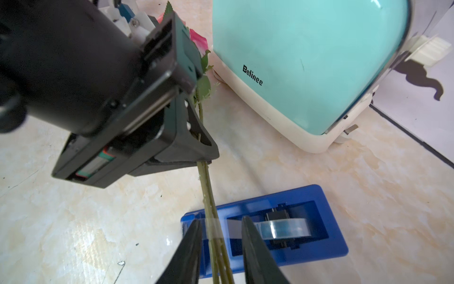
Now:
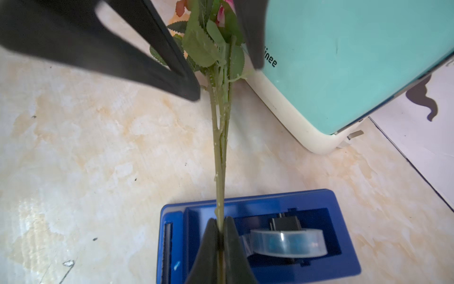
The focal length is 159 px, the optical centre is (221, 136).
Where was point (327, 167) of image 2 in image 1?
[329, 163]
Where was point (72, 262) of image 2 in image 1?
[123, 262]
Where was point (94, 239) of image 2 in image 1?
[136, 244]
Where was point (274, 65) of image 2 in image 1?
[261, 84]
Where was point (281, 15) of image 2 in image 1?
[257, 46]
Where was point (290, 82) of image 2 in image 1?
[276, 96]
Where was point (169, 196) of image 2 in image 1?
[188, 206]
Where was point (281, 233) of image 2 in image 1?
[268, 222]
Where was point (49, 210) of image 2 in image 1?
[104, 226]
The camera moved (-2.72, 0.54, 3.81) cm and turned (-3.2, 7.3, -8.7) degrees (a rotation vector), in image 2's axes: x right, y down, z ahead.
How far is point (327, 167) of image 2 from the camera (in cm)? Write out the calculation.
Same point in image 1: (329, 163)
Lens distortion: small
Without the rotation = (329, 163) rotated by (3.2, -7.3, 8.7) degrees = (297, 166)
Shift in x = 297 − 327 = -30 px
Pixels from centre = 297 − 221 = 76 px
Depth = (focal length × move right − pixels from centre × move ahead) / shift = (159 × (-2.72) − 76 × 3.81) / (-30) = (-432.48 − 289.56) / (-30) = -722.04 / (-30) = 24.1 cm
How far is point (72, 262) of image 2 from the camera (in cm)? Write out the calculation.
Same point in image 1: (123, 262)
Lens distortion: small, but non-square pixels can throw off triangulation
Estimated depth ≈ 13.3 cm
